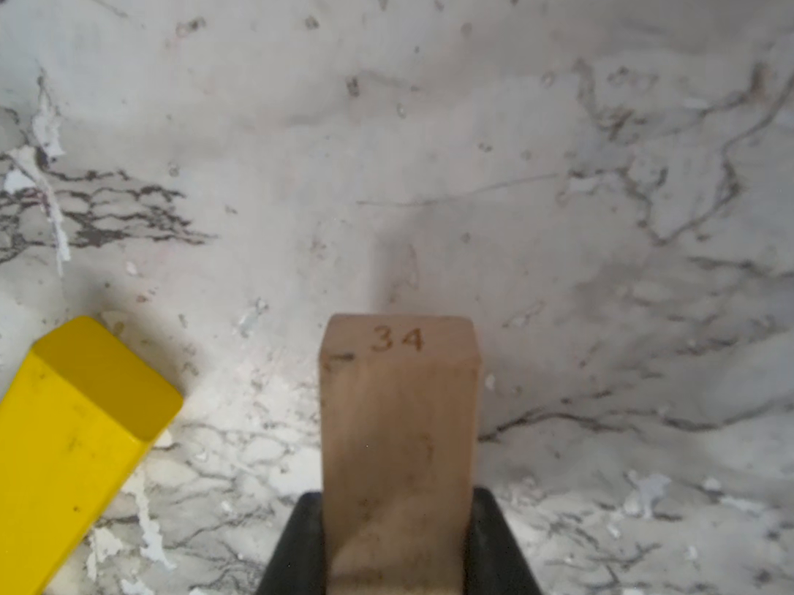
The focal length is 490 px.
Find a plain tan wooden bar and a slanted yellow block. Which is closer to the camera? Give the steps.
Plain tan wooden bar: pixel (401, 366), depth ≈ 7.2 cm
Slanted yellow block: pixel (88, 406), depth ≈ 9.8 cm
Comparison: 7.2 < 9.8
Closer: plain tan wooden bar
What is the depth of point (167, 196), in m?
0.099
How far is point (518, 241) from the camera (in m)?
0.088
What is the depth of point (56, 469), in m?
0.104
